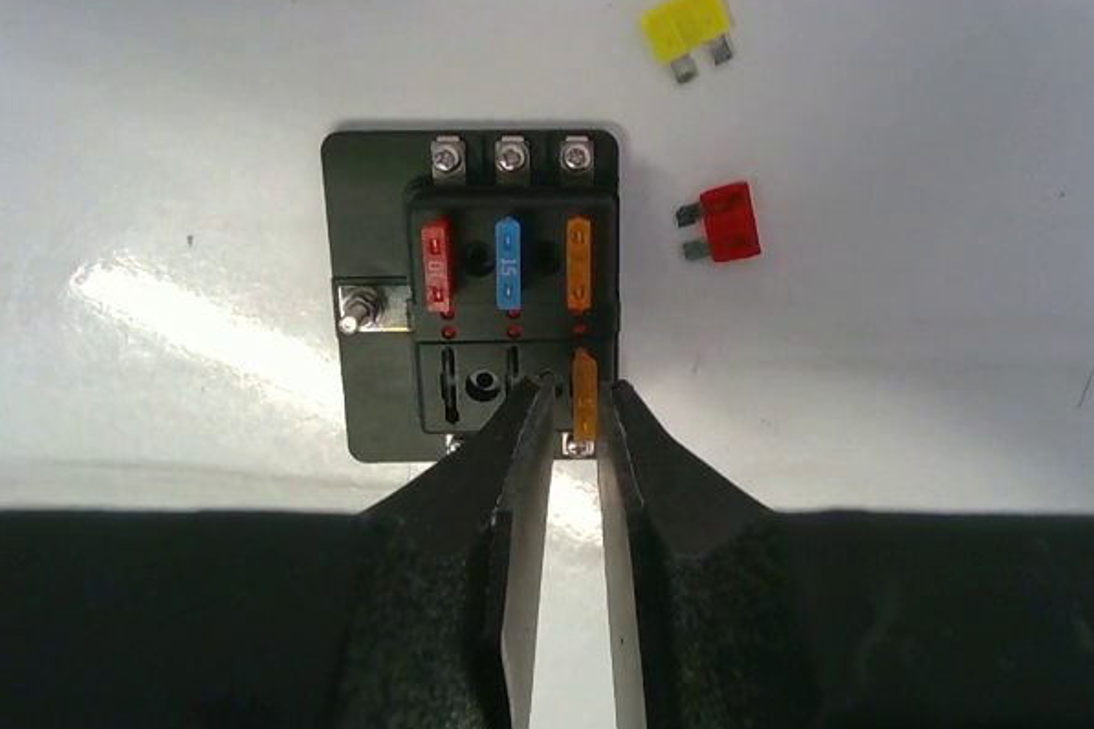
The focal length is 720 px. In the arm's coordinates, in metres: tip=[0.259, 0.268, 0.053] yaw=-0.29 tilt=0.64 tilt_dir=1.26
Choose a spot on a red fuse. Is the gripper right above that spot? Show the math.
Red fuse: at (726, 209)
Going straight down, the gripper lands at: (562, 365)
Gap right in the picture ≈ 0.040 m
Gap up in the picture ≈ 0.034 m
Picture right, in the arm's axes = (cos(yaw), sin(yaw)) = (cos(-0.29), sin(-0.29)) = (0.958, -0.286)
Picture up, in the arm's axes = (-sin(yaw), cos(yaw)) = (0.286, 0.958)
Move = gap right × picture right + gap up × picture up = 0.040 × (0.958, -0.286) + 0.034 × (0.286, 0.958) = (0.048, 0.021) m
Goal = tip + move = (0.259, 0.268) + (0.048, 0.021) = (0.307, 0.289) m
Length of the move = √(0.048² + 0.021²) = 0.052 m
Lined up (within 0.02 m)? 0.052 ≥ 0.02, so no
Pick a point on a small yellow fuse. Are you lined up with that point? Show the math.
Small yellow fuse: at (686, 22)
Going straight down, the gripper lands at: (562, 365)
Gap right in the picture ≈ 0.029 m
Gap up in the picture ≈ 0.078 m
Picture right, in the arm's axes = (cos(yaw), sin(yaw)) = (cos(-0.29), sin(-0.29)) = (0.958, -0.286)
Picture up, in the arm's axes = (-sin(yaw), cos(yaw)) = (0.286, 0.958)
Move = gap right × picture right + gap up × picture up = 0.029 × (0.958, -0.286) + 0.078 × (0.286, 0.958) = (0.050, 0.066) m
Goal = tip + move = (0.259, 0.268) + (0.050, 0.066) = (0.309, 0.334) m
Length of the move = √(0.050² + 0.066²) = 0.083 m
Lined up (within 0.02 m)? 0.083 ≥ 0.02, so no
